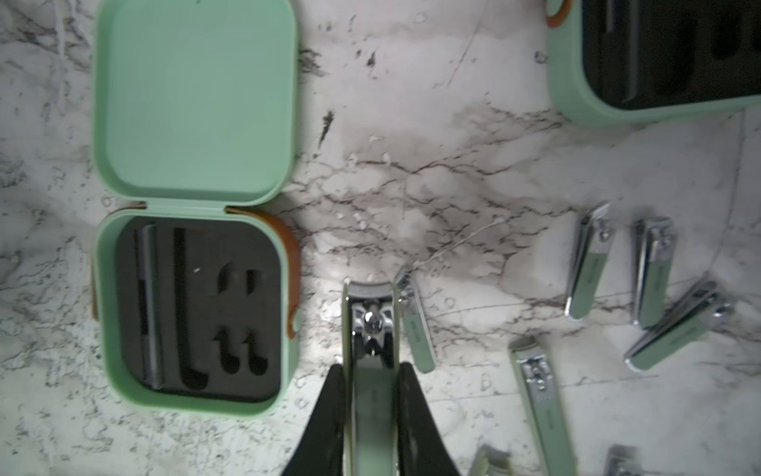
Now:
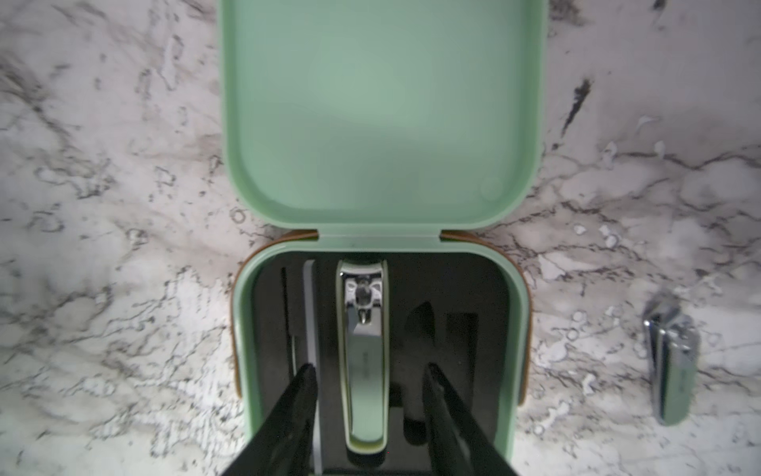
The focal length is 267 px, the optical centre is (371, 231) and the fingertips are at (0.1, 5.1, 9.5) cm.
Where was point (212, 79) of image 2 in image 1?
[88, 108]
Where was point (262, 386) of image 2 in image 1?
[121, 319]
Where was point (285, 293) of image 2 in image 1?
[137, 249]
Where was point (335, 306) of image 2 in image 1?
[168, 261]
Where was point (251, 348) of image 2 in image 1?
[111, 288]
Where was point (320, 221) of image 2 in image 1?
[155, 196]
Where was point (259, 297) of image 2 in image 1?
[119, 252]
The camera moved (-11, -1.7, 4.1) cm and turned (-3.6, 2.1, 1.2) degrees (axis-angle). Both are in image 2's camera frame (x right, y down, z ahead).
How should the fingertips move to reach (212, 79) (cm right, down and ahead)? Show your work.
Same point in image 1: (88, 108)
Lens distortion: small
With the camera's turn undone = (88, 108) rotated by (3.6, -2.1, -1.2) degrees = (54, 88)
Disparity in x = 54 - 212 = -158 px
Pixels from centre = 54 - 371 = -317 px
Depth = (focal length * move right - pixels from centre * move ahead) / disparity = (267 * (-11) - (-317) * 4.1) / (-158) = (-2937 - (-1299.7)) / (-158) = -1637.3 / (-158) = 10.4 cm
Right of the camera ~ -6.2 cm
Down from the camera ~ -5.5 cm
From the fingertips = (right, down, depth) - fingertips = (-6.2, -5.5, 10.4) - (0.1, 5.1, 9.5) = (-6.3, -10.6, 0.9) cm
Between the fingers? no
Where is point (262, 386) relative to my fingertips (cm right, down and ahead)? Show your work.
Same point in image 1: (121, 319)
Lens distortion: small
With the camera's turn undone = (121, 319) rotated by (3.6, -2.1, -1.2) degrees = (109, 309)
Disparity in x = 109 - 262 = -153 px
Pixels from centre = 109 - 371 = -262 px
Depth = (focal length * move right - pixels from centre * move ahead) / disparity = (267 * (-11) - (-262) * 4.1) / (-153) = (-2937 - (-1074.2)) / (-153) = -1862.8 / (-153) = 12.2 cm
Right of the camera ~ -5.0 cm
Down from the camera ~ 6.6 cm
From the fingertips = (right, down, depth) - fingertips = (-5.0, 6.6, 12.2) - (0.1, 5.1, 9.5) = (-5.1, 1.5, 2.7) cm
Between the fingers? no
